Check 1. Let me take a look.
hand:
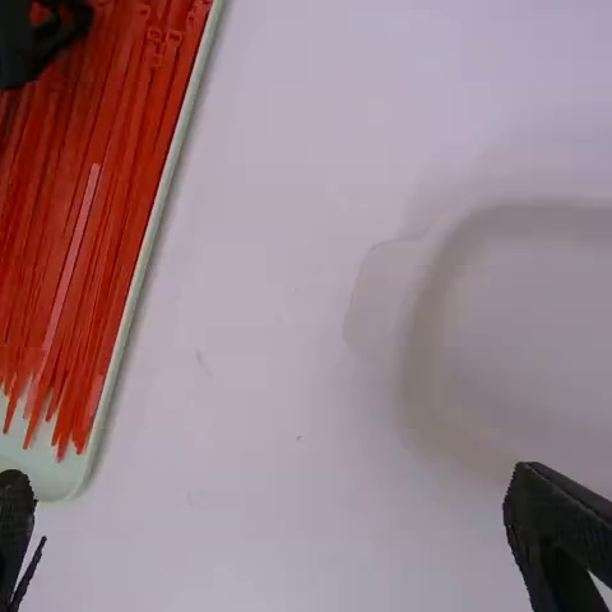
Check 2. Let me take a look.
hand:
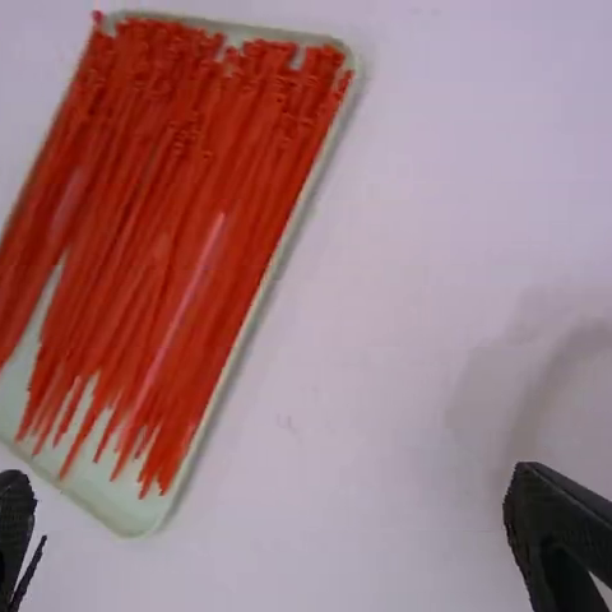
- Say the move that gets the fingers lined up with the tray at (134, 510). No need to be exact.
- Left by 95 millimeters / down by 203 millimeters.
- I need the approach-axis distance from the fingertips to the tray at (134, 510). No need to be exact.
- 181 millimeters.
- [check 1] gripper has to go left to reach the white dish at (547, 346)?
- No.
